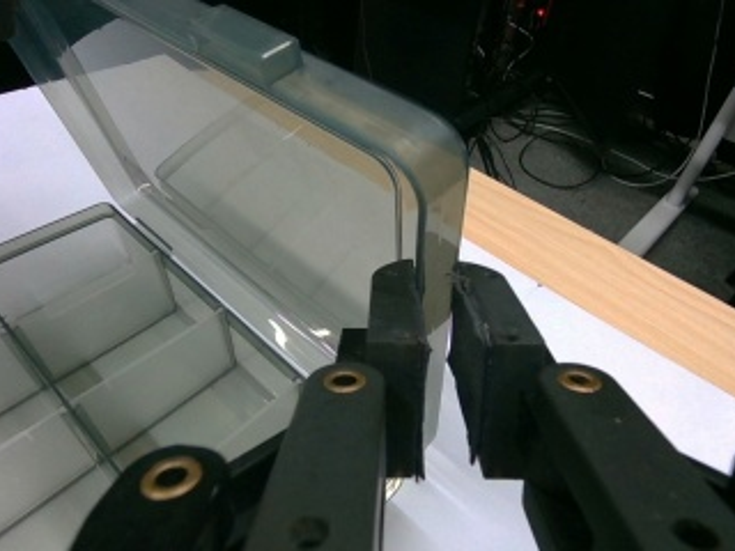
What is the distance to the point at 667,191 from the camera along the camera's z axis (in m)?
1.490

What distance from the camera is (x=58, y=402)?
0.220m

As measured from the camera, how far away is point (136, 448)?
8.15 inches

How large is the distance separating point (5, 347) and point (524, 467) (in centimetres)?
20.5

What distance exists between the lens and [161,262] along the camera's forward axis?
233 mm

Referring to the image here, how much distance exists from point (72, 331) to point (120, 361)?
0.087 feet

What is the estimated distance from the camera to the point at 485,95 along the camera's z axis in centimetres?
162.1

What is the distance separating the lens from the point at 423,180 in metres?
0.082

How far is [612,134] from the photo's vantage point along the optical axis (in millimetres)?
1475

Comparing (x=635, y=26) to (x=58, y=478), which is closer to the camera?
(x=58, y=478)

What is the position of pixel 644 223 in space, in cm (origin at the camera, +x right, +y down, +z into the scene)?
(77.0, -14.4, 134.4)

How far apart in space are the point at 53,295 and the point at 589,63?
5.443 ft

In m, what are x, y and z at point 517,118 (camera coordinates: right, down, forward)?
(0.533, -0.556, 1.735)

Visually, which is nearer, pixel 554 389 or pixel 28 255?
pixel 554 389

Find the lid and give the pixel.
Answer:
(251, 148)

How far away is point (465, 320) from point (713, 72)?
164.2 centimetres

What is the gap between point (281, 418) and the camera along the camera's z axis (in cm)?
18.6

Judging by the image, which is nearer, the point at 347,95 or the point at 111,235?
the point at 347,95
